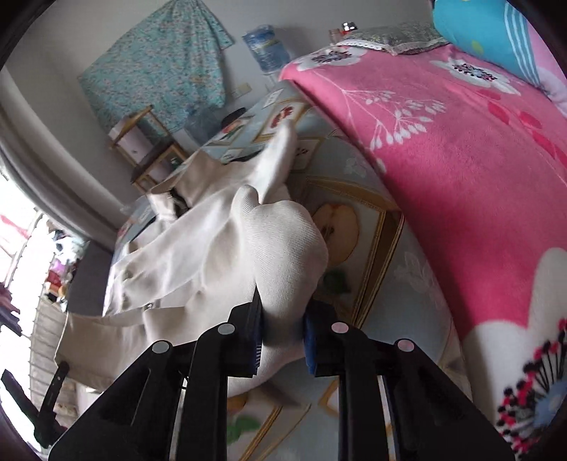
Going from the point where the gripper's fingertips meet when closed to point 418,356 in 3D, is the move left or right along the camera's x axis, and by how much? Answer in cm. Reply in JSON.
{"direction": "right", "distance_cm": 4.9}

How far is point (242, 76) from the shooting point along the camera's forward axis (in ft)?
4.91

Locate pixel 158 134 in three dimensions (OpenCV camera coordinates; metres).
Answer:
(-1.111, -0.904, 1.592)

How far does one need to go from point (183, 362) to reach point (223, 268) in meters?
0.17

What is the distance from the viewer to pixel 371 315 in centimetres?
15.6

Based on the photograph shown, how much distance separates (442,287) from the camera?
0.16 metres

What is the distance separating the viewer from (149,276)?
0.32 metres

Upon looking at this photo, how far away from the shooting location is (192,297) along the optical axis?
0.792 ft

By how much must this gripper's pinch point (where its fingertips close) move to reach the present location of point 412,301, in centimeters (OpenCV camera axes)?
(10.3, 1.6, 1.6)

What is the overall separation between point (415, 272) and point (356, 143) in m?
0.21

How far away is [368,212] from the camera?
0.20 meters

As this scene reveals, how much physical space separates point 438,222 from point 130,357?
0.43 metres

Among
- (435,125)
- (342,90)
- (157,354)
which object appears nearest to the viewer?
(157,354)

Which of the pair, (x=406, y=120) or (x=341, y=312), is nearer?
(x=341, y=312)

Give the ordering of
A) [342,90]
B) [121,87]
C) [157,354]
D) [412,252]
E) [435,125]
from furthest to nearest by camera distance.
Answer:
[121,87] → [342,90] → [435,125] → [412,252] → [157,354]

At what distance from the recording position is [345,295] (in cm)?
17.5

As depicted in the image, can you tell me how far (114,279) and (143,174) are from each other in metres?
1.06

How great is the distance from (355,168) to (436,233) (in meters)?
0.12

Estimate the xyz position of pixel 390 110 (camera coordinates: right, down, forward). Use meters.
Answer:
(0.158, -0.180, 0.250)

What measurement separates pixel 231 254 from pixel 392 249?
162 millimetres

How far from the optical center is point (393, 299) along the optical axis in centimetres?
15.4

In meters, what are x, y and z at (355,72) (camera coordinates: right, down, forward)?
(0.166, -0.364, 0.368)

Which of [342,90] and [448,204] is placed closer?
[448,204]

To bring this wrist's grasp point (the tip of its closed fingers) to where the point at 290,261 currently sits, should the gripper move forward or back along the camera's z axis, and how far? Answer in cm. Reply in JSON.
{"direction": "back", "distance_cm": 2.7}

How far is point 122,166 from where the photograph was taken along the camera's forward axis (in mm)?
1458

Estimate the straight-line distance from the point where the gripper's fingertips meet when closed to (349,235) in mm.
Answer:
102

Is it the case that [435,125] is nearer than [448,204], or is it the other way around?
[448,204]
